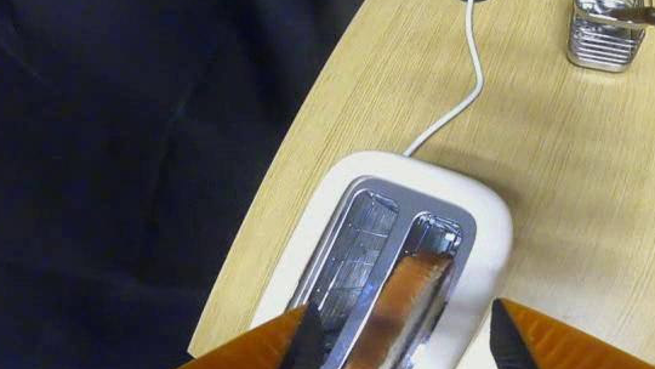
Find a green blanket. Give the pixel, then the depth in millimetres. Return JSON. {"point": null, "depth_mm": null}
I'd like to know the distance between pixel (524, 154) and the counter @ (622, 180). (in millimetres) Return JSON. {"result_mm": 103}
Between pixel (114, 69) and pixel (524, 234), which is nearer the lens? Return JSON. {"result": "pixel (524, 234)"}
